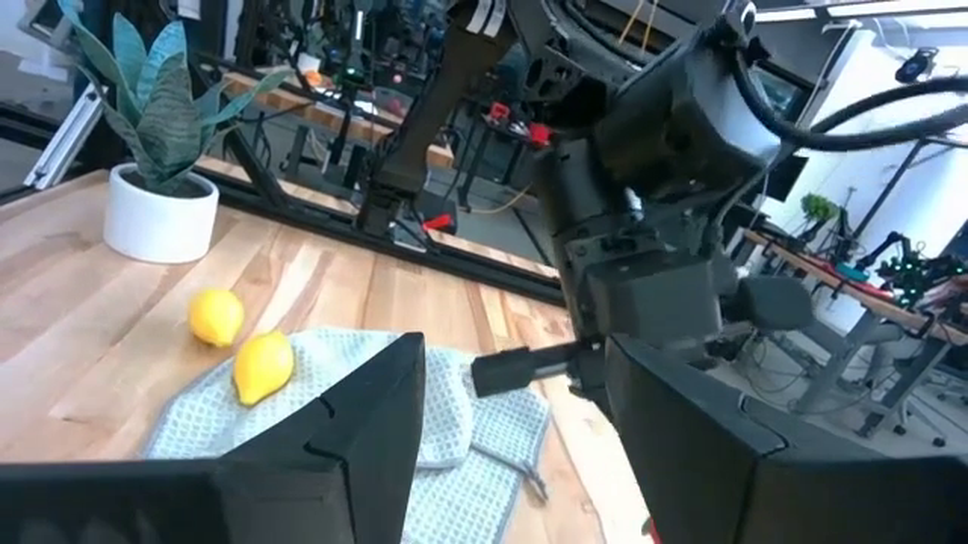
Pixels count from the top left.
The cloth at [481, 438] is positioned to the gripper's left.
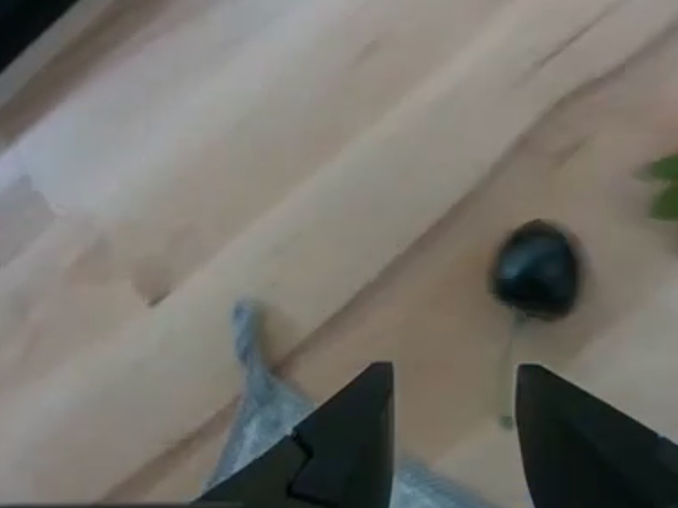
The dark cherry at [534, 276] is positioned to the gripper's right.
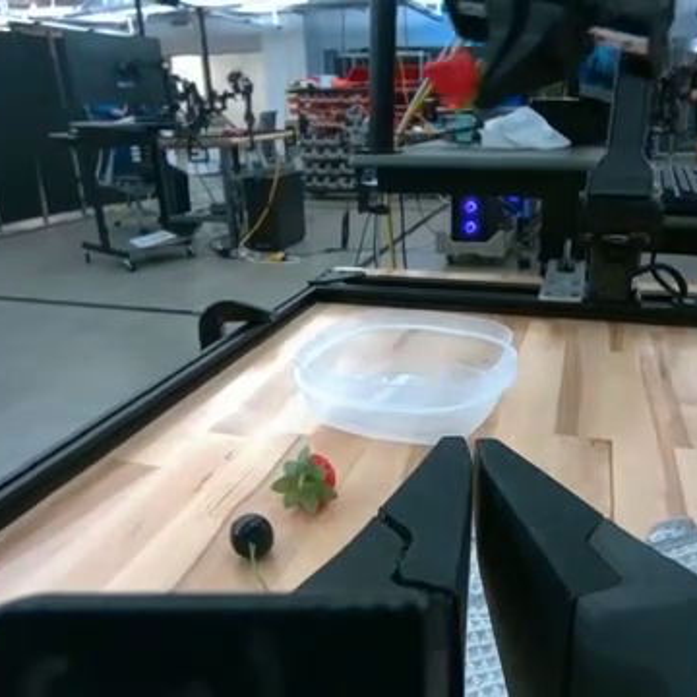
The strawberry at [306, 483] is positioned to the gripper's left.
